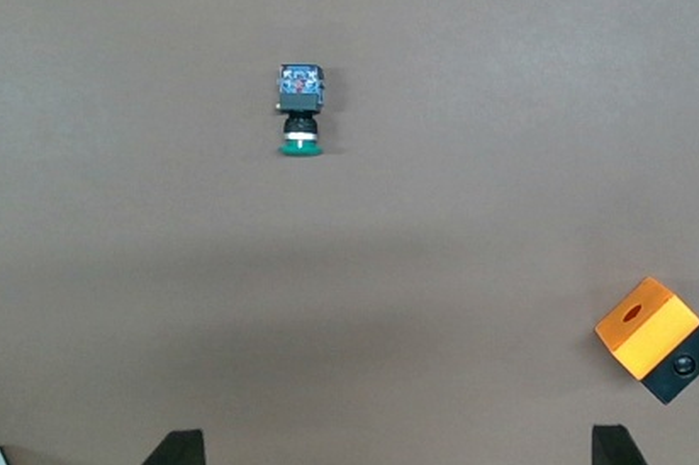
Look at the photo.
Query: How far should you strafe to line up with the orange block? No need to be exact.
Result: Right by 0.18 m.
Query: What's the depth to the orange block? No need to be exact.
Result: 0.54 m.
